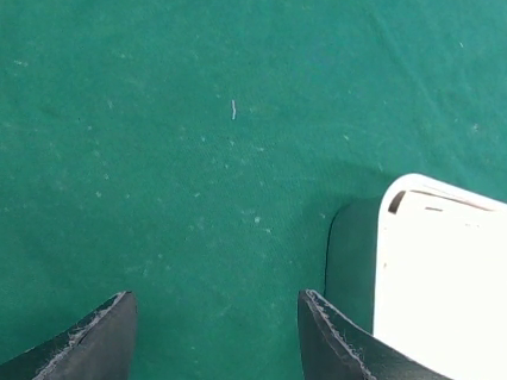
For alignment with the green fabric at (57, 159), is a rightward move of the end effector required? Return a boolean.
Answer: false
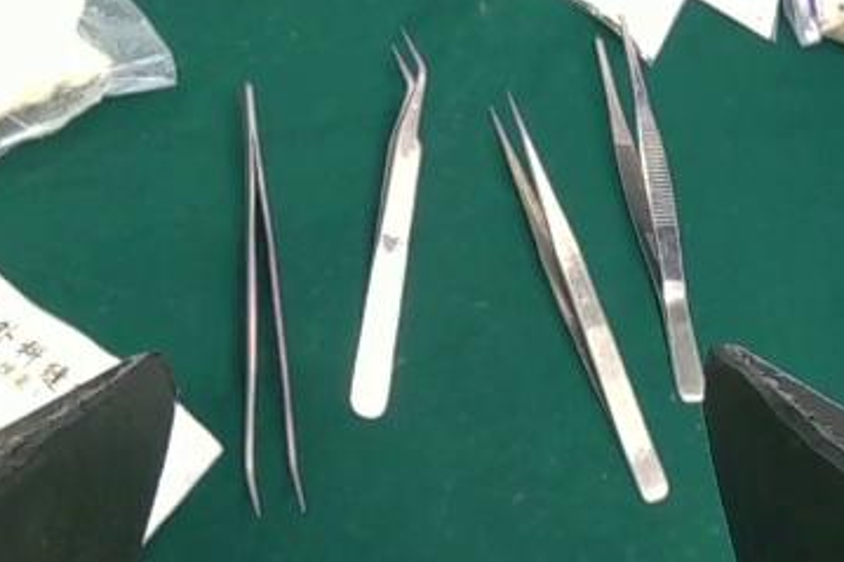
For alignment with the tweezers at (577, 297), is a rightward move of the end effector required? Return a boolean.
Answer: true
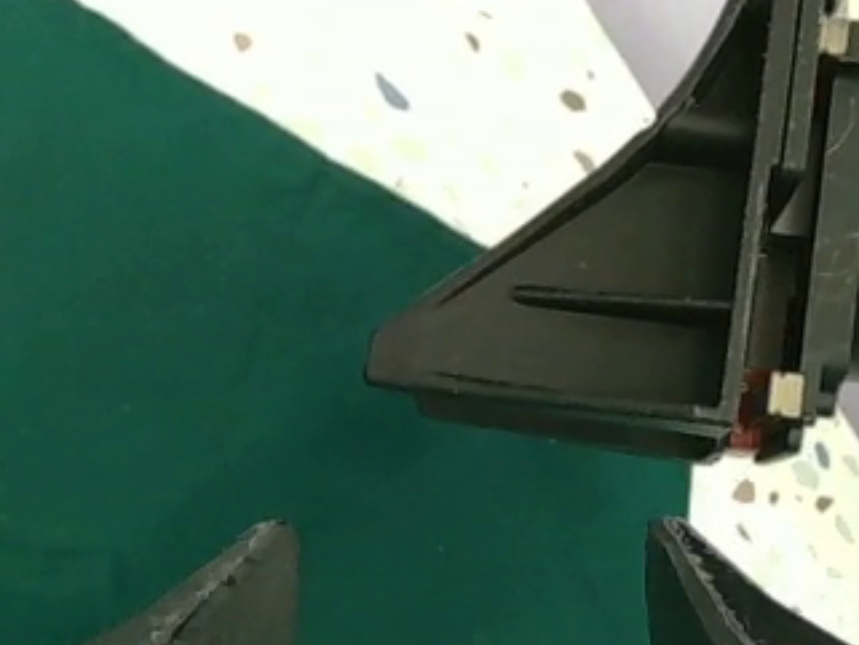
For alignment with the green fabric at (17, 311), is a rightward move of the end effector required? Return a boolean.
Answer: false
